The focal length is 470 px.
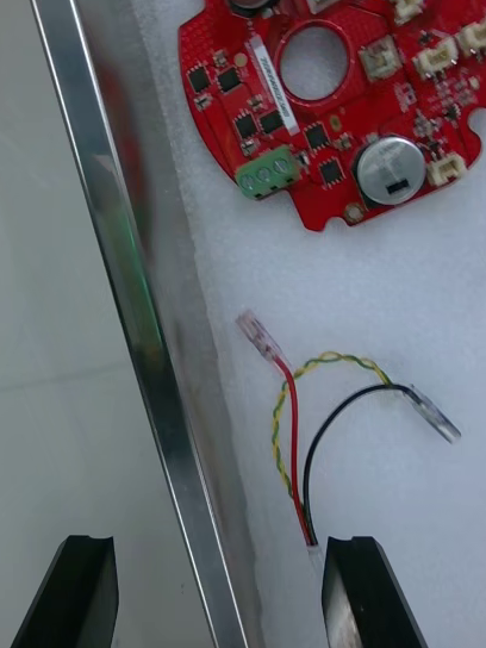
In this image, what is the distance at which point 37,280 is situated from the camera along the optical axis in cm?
16.5

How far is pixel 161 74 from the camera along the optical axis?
0.139m

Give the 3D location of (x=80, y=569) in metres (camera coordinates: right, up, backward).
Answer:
(-0.033, -0.050, -0.093)

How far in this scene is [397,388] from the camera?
0.156 meters

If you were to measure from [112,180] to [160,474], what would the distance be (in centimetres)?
11.2

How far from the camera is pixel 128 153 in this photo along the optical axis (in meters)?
0.129

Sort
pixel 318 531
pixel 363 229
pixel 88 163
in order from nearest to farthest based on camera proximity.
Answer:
pixel 88 163 → pixel 363 229 → pixel 318 531

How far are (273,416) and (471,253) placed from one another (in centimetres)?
8.1

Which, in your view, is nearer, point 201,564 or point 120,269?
point 120,269

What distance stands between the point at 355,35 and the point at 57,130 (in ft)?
0.313

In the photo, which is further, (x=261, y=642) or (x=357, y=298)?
(x=261, y=642)

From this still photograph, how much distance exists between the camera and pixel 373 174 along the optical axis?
0.394 ft

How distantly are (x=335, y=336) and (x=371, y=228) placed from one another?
0.036 meters

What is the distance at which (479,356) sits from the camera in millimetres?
153

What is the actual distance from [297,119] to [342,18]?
0.027 m

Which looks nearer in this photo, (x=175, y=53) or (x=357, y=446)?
(x=175, y=53)

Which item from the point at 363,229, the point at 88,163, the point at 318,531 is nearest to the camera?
the point at 88,163

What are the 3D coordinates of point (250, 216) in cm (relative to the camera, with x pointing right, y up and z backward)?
(0.2, 3.4, -14.8)

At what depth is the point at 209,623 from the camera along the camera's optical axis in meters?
0.156

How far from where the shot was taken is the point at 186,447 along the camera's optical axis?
0.140 m

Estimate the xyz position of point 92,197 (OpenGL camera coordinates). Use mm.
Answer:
(-40, 34, -124)

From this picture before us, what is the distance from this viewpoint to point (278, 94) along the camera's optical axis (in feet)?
0.437

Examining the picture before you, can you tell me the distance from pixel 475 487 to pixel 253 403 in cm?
8.1
